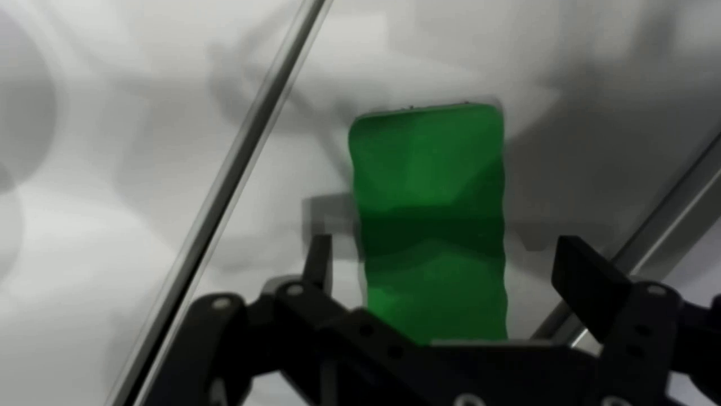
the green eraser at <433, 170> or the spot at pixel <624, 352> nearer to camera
The spot at pixel <624, 352>
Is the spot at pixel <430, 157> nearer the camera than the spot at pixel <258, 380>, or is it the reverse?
The spot at pixel <430, 157>
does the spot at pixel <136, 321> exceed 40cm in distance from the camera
No
